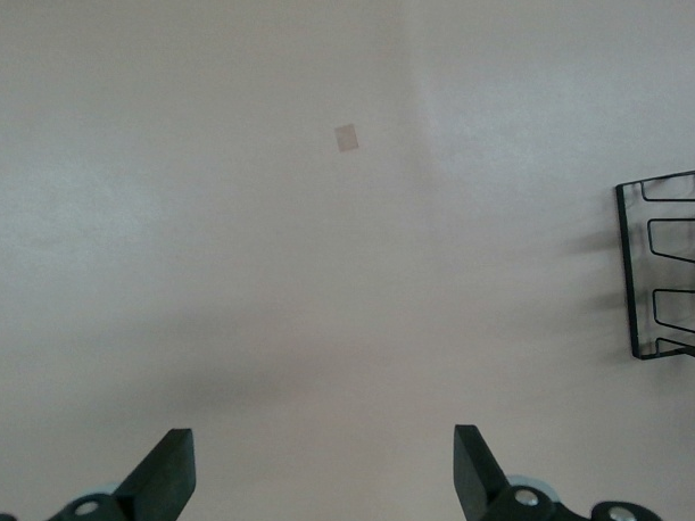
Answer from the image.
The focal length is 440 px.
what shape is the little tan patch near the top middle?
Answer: roughly square
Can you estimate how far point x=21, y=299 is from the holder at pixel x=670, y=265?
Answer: About 815 mm
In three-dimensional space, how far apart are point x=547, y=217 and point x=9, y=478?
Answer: About 760 mm
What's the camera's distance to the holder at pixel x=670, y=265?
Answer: About 548 mm
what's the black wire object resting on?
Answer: a plain pale surface
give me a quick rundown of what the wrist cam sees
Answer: Mostly a plain, pale surface with soft shadows and a small tan patch near the top middle. A black wire frame is partly cut off at the right edge. The two dark gripper fingers show at the bottom, with nothing visible between them.
